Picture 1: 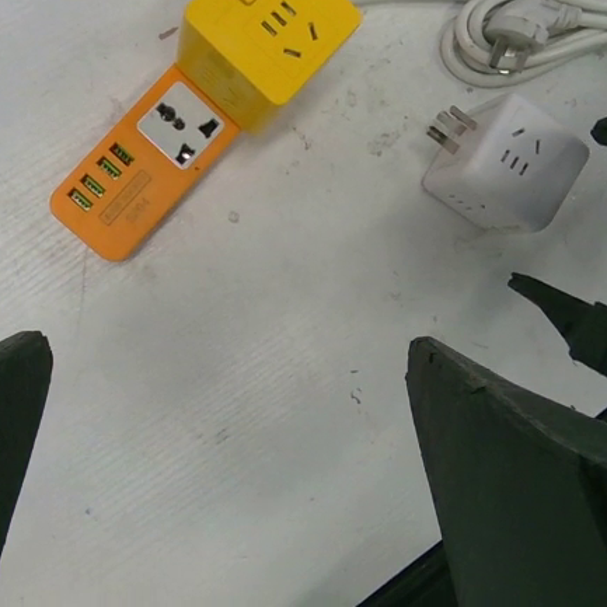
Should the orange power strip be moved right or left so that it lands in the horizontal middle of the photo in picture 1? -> right
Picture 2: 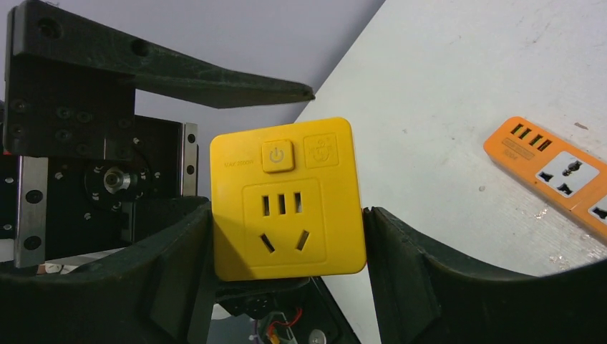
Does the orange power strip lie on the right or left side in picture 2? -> right
